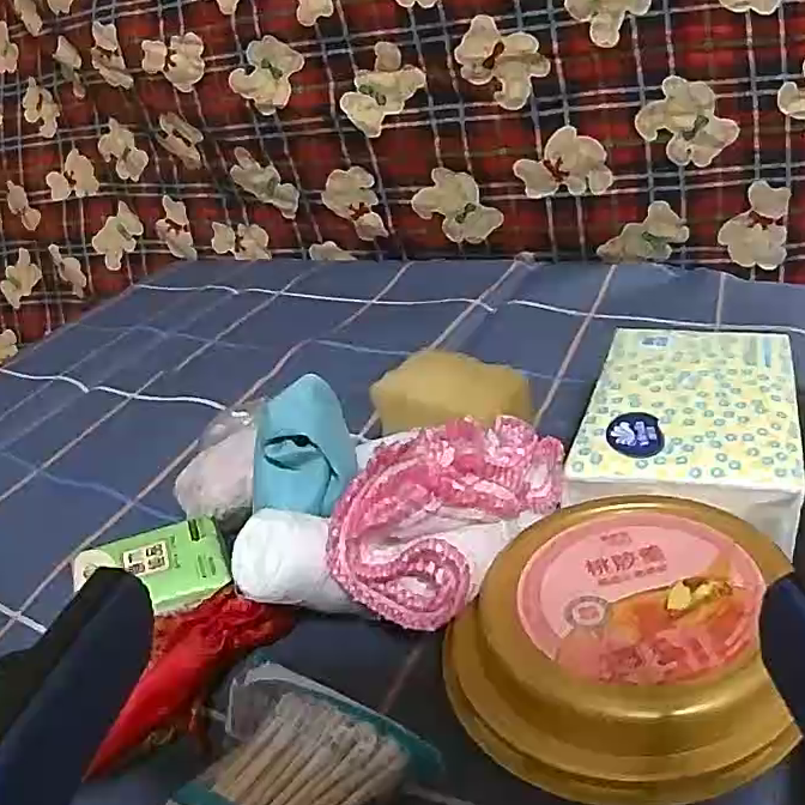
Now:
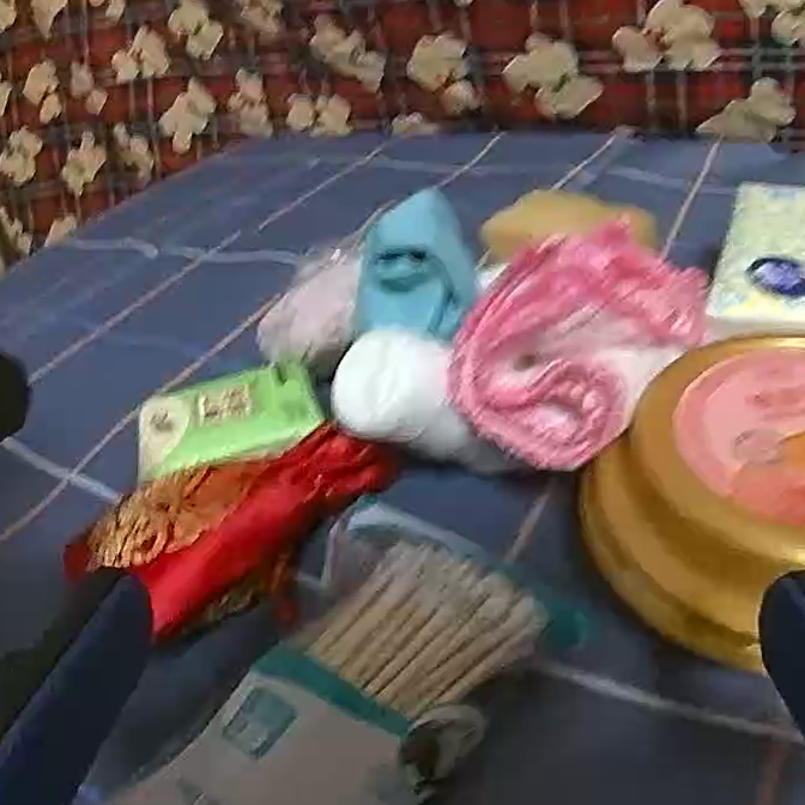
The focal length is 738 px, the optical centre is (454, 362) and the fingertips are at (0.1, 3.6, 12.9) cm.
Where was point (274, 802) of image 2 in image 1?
out of view
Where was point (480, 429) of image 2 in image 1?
[355, 596]
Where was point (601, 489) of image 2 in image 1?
[455, 647]
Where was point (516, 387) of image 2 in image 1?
[380, 564]
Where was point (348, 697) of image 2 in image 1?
out of view
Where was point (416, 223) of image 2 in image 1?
[300, 410]
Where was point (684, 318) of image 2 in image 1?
[540, 484]
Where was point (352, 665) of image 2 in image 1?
[248, 798]
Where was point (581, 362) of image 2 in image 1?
[433, 544]
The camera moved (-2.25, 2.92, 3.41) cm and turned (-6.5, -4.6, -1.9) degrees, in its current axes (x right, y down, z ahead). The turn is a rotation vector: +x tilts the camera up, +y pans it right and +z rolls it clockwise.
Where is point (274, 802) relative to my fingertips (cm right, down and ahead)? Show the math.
In image 1: out of view, so can't triangulate
Depth by eye ~ 12.4 cm
Right of the camera ~ -3.6 cm
Down from the camera ~ 8.7 cm
From the fingertips = (right, down, depth) - fingertips = (-3.6, 8.7, 12.4) - (0.1, 3.6, 12.9) = (-3.7, 5.1, -0.5) cm
Between the fingers? no
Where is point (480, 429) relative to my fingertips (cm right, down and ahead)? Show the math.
In image 1: (355, 596)
Lens distortion: too large to triangulate
Depth by eye ~ 19.8 cm
Right of the camera = (x - centre x) * depth / focal length = (480 - 454) * 19.8 / 738 = 0.7 cm
Down from the camera = (y - centre y) * depth / focal length = (429 - 362) * 19.8 / 738 = 1.8 cm
From the fingertips = (right, down, depth) - fingertips = (0.7, 1.8, 19.8) - (0.1, 3.6, 12.9) = (0.6, -1.8, 6.9) cm
Between the fingers? no
